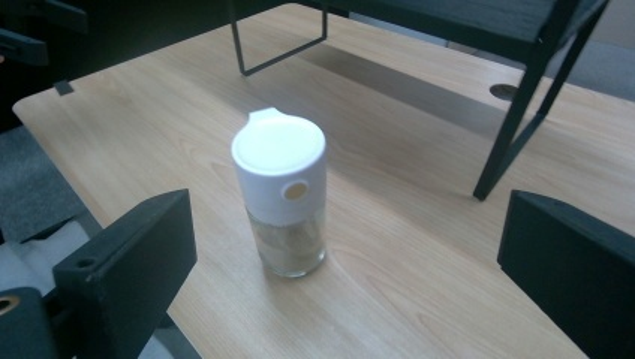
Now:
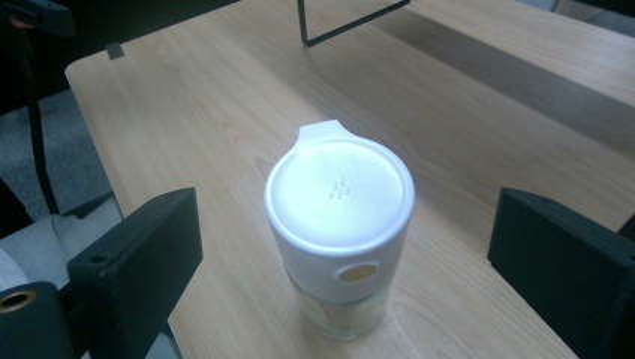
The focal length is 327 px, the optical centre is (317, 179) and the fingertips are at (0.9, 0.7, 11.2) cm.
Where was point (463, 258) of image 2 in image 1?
[380, 214]
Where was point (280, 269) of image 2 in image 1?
[242, 240]
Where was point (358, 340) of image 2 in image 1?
[307, 277]
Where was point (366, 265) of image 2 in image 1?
[299, 183]
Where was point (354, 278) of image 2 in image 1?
[294, 196]
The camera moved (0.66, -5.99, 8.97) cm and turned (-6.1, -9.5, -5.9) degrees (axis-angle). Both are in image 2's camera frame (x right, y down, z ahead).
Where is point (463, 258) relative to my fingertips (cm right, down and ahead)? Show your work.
Same point in image 1: (380, 214)
Lens distortion: small
With the camera's turn undone = (380, 214) rotated by (6.1, 9.5, 5.9) degrees = (436, 189)
Shift in y = 189 - 258 = -69 px
Pixels from centre = 189 - 179 = 10 px
Depth = (focal length * move down - pixels from centre * move ahead) / shift = (327 * (-5.99) - 10 * 8.97) / (-69) = (-1958.73 - 89.7) / (-69) = -2048.43 / (-69) = 29.7 cm
Right of the camera = (x - centre x) * depth / focal length = (463 - 317) * 29.7 / 327 = 13.3 cm
Down from the camera = (y - centre y) * depth / focal length = (258 - 179) * 29.7 / 327 = 7.2 cm
Offset = (right, down, depth) - fingertips = (13.3, 7.2, 29.7) - (0.9, 0.7, 11.2) = (12.4, 6.5, 18.5) cm
Would closing now pinch that exact spot? no
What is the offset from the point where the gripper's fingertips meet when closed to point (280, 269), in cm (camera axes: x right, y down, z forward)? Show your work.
Same point in image 1: (242, 240)
Lens distortion: small
With the camera's turn undone = (242, 240) rotated by (6.1, 9.5, 5.9) degrees = (294, 199)
Shift in y = 199 - 269 = -70 px
Pixels from centre = 199 - 179 = 20 px
Depth = (focal length * move down - pixels from centre * move ahead) / shift = (327 * (-5.99) - 20 * 8.97) / (-70) = (-1958.73 - 179.4) / (-70) = -2138.13 / (-70) = 30.5 cm
Right of the camera = (x - centre x) * depth / focal length = (280 - 317) * 30.5 / 327 = -3.5 cm
Down from the camera = (y - centre y) * depth / focal length = (269 - 179) * 30.5 / 327 = 8.4 cm
Offset = (right, down, depth) - fingertips = (-3.5, 8.4, 30.5) - (0.9, 0.7, 11.2) = (-4.4, 7.7, 19.3) cm
Would closing now pinch that exact spot? no
